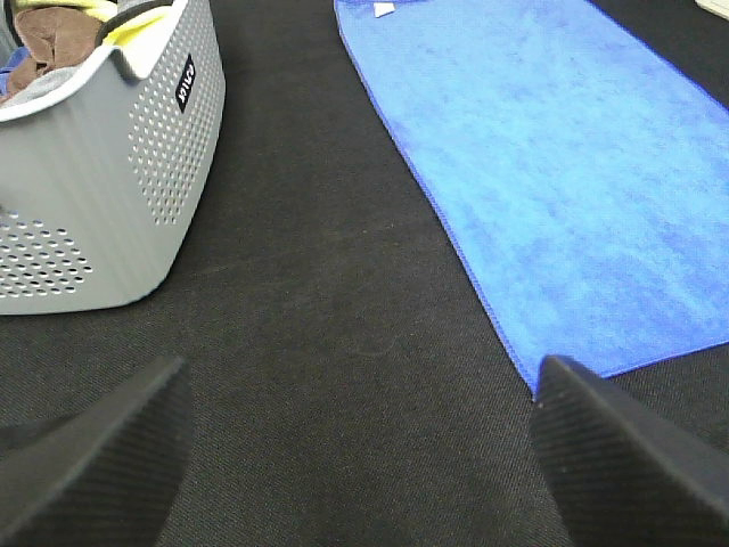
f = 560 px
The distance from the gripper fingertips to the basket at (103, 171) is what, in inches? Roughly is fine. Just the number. 11
